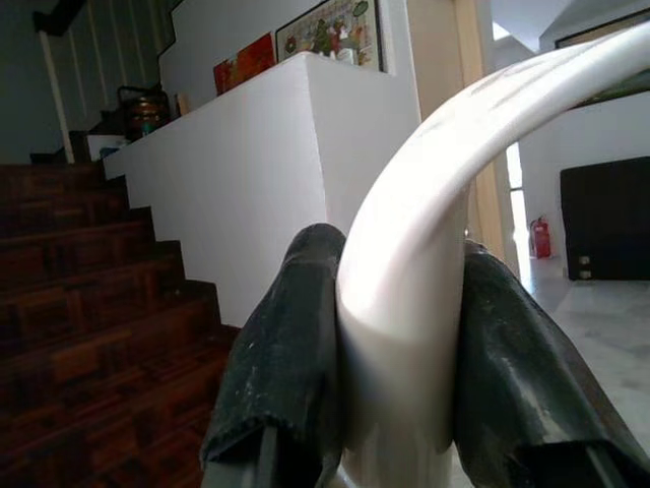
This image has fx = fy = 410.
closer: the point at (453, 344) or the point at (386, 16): the point at (453, 344)
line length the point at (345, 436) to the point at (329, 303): 2.2 centimetres
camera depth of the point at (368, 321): 6.0 centimetres
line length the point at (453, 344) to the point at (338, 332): 1.8 centimetres
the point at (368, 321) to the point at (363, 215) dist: 1.6 centimetres
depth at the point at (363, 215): 6.3 centimetres
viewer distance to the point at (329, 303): 6.2 centimetres
